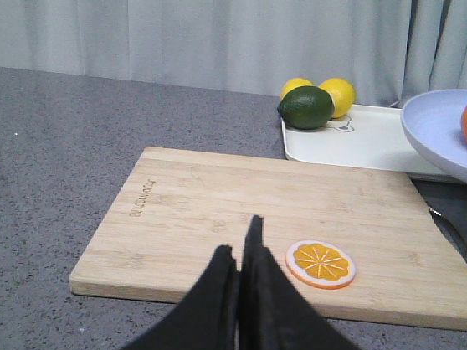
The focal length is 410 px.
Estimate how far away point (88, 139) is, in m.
0.56
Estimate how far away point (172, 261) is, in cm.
33.4
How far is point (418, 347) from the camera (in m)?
0.30
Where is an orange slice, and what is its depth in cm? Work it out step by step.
Position in the image: (317, 263)
Edge pixels: (286, 256), (355, 273)
Size in the image = sqrt((355 - 286)^2 + (273 - 256)^2) = 71 px
True size: about 5.8 cm
Distance = focal length * true size / size in the image = 410 * 5.8 / 71 = 33.5 cm
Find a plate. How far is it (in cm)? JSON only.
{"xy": [431, 115], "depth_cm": 51.8}
